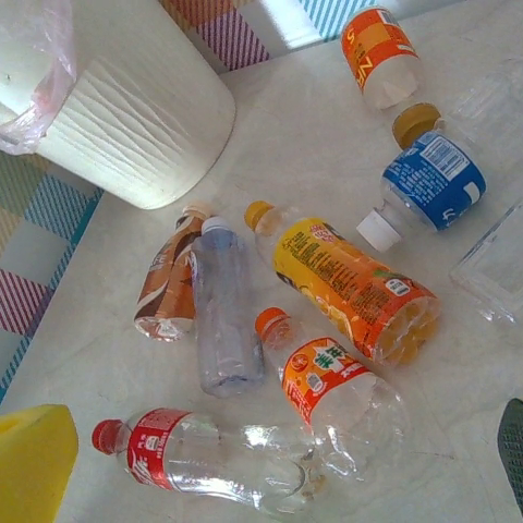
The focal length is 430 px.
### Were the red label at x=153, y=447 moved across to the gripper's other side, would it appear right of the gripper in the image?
Yes.

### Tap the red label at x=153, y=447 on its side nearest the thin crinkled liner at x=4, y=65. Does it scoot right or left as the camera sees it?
Right.

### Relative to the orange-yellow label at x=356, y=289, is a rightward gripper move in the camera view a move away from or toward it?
Toward.

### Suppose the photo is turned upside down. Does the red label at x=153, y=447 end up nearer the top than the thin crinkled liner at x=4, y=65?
Yes.

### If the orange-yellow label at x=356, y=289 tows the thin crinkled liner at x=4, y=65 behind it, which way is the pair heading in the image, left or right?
Right.

